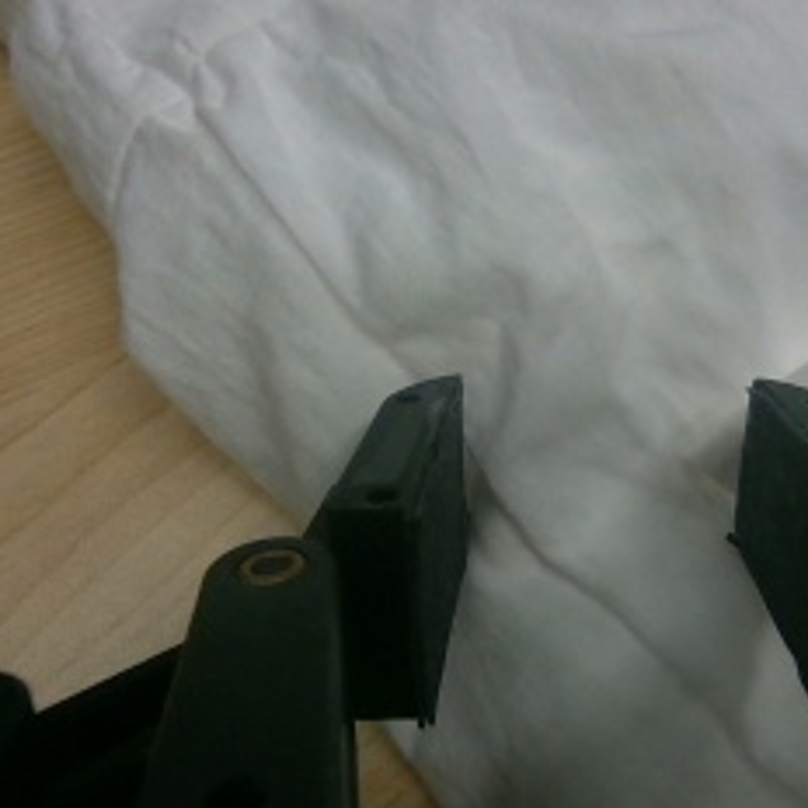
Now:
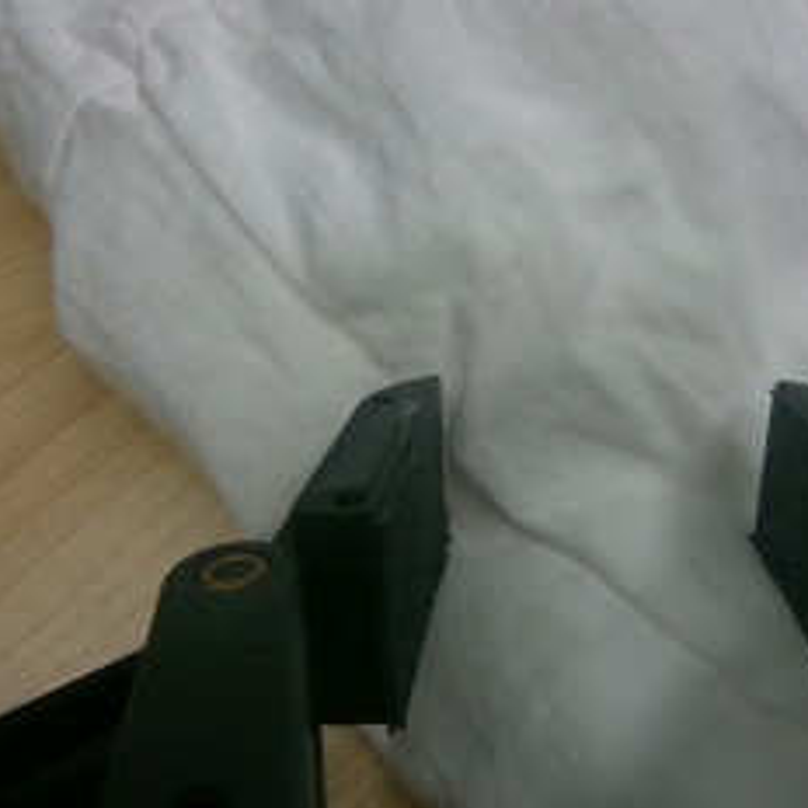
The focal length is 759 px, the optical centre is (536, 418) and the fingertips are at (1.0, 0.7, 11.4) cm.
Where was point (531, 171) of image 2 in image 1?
[575, 218]
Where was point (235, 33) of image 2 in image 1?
[287, 51]
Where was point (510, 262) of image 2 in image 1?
[561, 297]
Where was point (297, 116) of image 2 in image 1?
[353, 139]
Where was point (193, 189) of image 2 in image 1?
[250, 210]
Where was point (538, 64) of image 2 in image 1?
[590, 113]
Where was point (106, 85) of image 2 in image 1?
[163, 106]
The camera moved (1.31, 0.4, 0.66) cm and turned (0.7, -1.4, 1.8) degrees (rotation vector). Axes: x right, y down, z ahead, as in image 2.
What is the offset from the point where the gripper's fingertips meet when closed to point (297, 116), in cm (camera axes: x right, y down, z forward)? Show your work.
Same point in image 1: (353, 139)
Lens distortion: small
Corrected for the turn = (353, 139) rotated by (-0.7, 1.4, -1.8) degrees = (365, 157)
Parallax in x = 365 - 297 = 68 px
Pixels from centre = 365 - 536 = -171 px
Depth = (focal length * move right - pixels from centre * move ahead) / parallax = (759 * 1.31 - (-171) * 0.66) / 68 = (994.29 - (-112.86)) / 68 = 1107.15 / 68 = 16.3 cm
Right of the camera = (x - centre x) * depth / focal length = (297 - 536) * 16.3 / 759 = -5.1 cm
Down from the camera = (y - centre y) * depth / focal length = (116 - 418) * 16.3 / 759 = -6.5 cm
From the fingertips = (right, down, depth) - fingertips = (-5.1, -6.5, 16.3) - (1.0, 0.7, 11.4) = (-6.1, -7.2, 4.9) cm
Would closing now pinch that exact spot? no
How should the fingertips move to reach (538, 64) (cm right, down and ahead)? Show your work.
Same point in image 1: (590, 113)
Lens distortion: small
Corrected for the turn = (590, 113) rotated by (-0.7, 1.4, -1.8) degrees = (599, 121)
Parallax in x = 599 - 538 = 61 px
Pixels from centre = 599 - 536 = 63 px
Depth = (focal length * move right - pixels from centre * move ahead) / parallax = (759 * 1.31 - 63 * 0.66) / 61 = (994.29 - 41.58) / 61 = 952.71 / 61 = 15.6 cm
Right of the camera = (x - centre x) * depth / focal length = (538 - 536) * 15.6 / 759 = 0.0 cm
Down from the camera = (y - centre y) * depth / focal length = (64 - 418) * 15.6 / 759 = -7.3 cm
From the fingertips = (right, down, depth) - fingertips = (0.0, -7.3, 15.6) - (1.0, 0.7, 11.4) = (-1.0, -8.0, 4.2) cm
Would closing now pinch that exact spot? no
